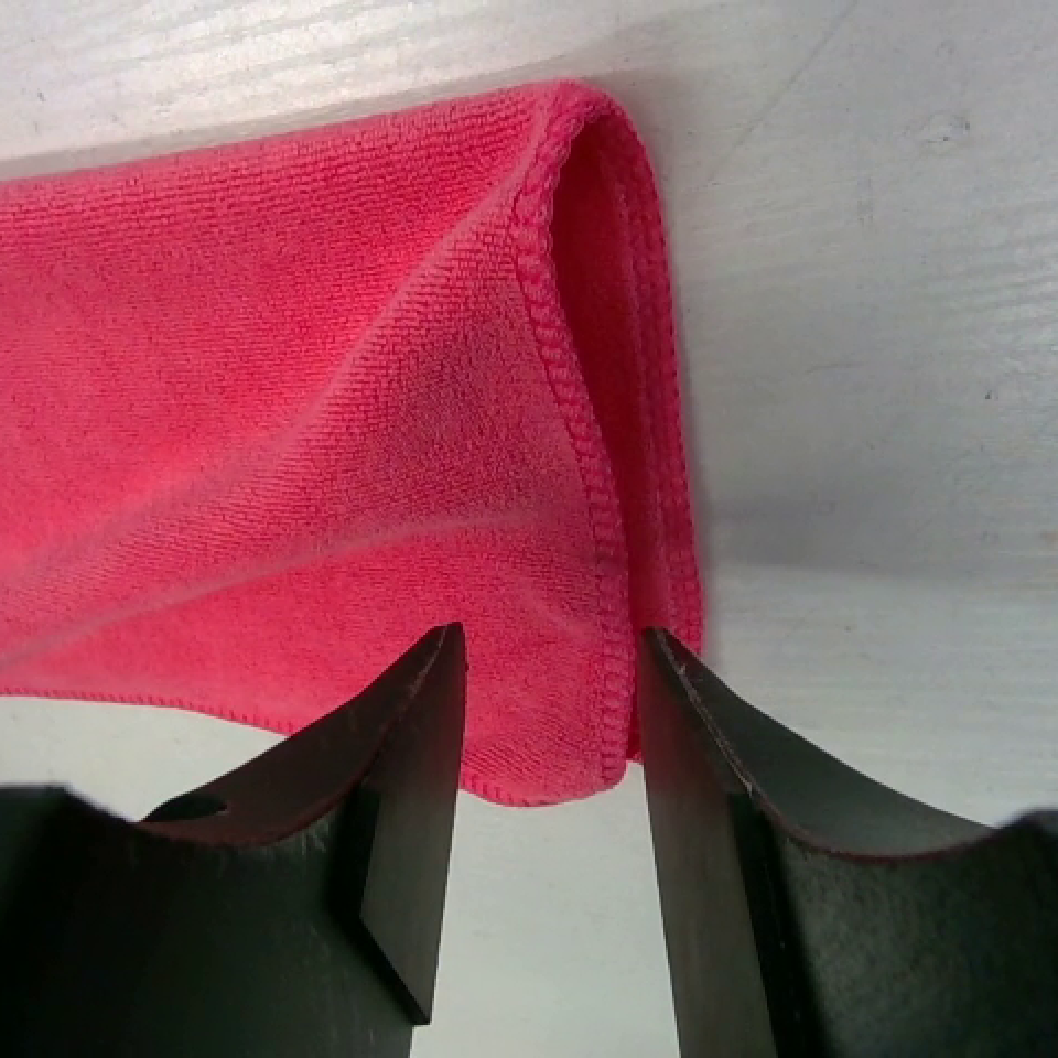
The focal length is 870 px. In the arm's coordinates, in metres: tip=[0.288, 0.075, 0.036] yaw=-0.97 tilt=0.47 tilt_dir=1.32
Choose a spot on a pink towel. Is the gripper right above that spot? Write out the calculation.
Pink towel: at (203, 424)
Going straight down, the gripper lands at: (583, 587)
Error right in the image ~ -0.085 m
Error up in the image ~ 0.021 m
Image right, in the arm's axes = (cos(yaw), sin(yaw)) = (cos(-0.97), sin(-0.97)) = (0.565, -0.825)
Image up, in the arm's axes = (-sin(yaw), cos(yaw)) = (0.825, 0.565)
Move = error right * image right + error up * image up = -0.085 * (0.565, -0.825) + 0.021 * (0.825, 0.565) = (-0.031, 0.082) m
New position = tip + move = (0.288, 0.075) + (-0.031, 0.082) = (0.257, 0.157) m
Distance to move = sqrt((-0.031)**2 + 0.082**2) = 0.088 m
Lined up (within 0.02 m)? 0.088 >= 0.02, so no
